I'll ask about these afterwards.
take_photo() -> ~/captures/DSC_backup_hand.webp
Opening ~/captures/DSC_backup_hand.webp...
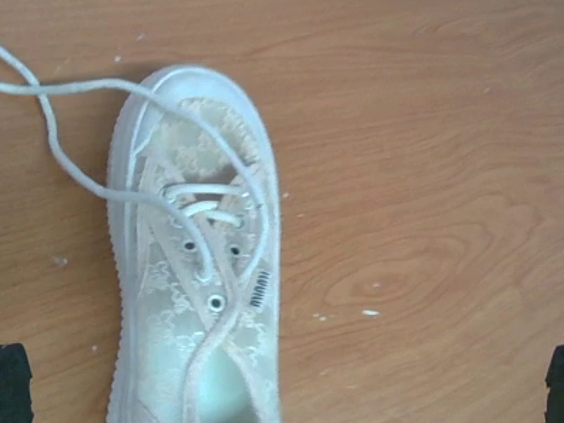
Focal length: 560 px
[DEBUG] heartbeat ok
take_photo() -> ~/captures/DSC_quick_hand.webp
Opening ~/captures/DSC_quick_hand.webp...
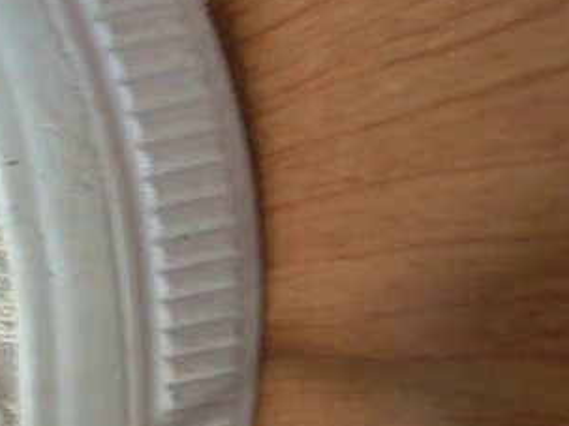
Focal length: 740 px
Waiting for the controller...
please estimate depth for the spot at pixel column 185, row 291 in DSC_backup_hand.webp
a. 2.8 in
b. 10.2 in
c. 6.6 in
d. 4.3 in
b
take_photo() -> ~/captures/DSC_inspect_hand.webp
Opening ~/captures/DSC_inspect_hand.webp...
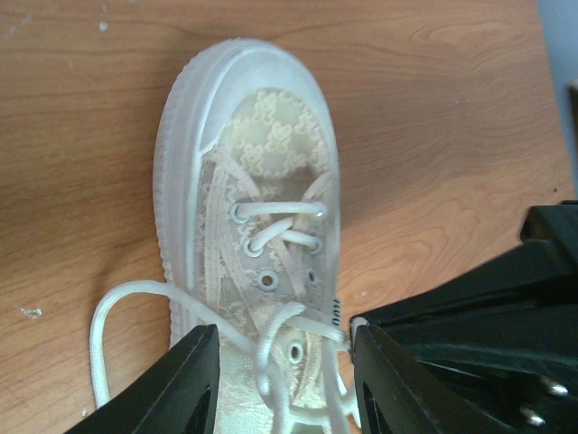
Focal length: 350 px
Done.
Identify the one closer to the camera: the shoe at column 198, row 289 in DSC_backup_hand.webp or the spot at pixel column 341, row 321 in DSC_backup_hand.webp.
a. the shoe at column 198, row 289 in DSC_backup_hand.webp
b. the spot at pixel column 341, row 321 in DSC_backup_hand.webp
a
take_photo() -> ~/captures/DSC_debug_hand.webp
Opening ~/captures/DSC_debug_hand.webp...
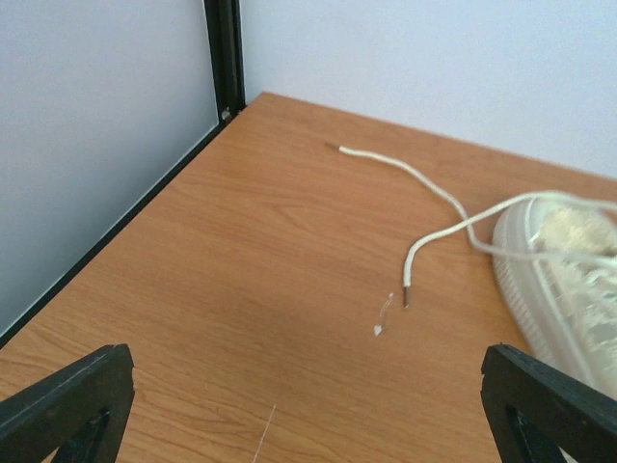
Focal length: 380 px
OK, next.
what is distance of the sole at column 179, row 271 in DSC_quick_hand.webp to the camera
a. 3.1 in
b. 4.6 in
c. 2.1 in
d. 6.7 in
b
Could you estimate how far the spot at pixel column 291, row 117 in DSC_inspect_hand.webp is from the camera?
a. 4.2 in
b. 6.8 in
b
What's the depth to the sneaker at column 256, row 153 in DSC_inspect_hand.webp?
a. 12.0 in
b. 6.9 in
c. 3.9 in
b
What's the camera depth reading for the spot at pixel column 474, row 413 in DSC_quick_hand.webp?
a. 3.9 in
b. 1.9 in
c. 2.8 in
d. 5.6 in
a
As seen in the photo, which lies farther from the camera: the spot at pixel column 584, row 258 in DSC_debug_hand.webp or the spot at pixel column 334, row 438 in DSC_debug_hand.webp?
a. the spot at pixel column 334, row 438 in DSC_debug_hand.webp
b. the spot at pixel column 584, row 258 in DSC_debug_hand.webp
b
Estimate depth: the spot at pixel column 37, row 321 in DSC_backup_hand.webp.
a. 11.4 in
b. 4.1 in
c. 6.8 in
a
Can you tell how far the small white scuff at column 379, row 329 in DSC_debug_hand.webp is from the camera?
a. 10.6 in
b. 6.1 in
a
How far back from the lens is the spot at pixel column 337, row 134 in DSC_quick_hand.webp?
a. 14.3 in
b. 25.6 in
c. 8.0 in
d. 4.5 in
d
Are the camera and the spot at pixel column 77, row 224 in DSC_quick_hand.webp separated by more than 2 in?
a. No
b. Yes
b
